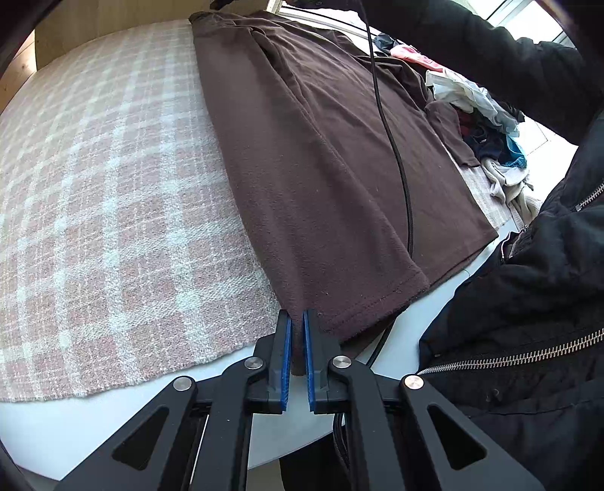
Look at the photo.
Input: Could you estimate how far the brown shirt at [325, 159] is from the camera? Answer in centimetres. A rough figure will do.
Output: 17 centimeters
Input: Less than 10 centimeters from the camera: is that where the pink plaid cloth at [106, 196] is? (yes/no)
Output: No
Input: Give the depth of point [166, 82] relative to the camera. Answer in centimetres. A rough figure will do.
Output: 18 centimeters
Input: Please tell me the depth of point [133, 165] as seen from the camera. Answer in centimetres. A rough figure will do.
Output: 14 centimeters
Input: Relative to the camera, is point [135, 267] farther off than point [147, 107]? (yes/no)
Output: No
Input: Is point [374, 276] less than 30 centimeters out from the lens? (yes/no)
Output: Yes
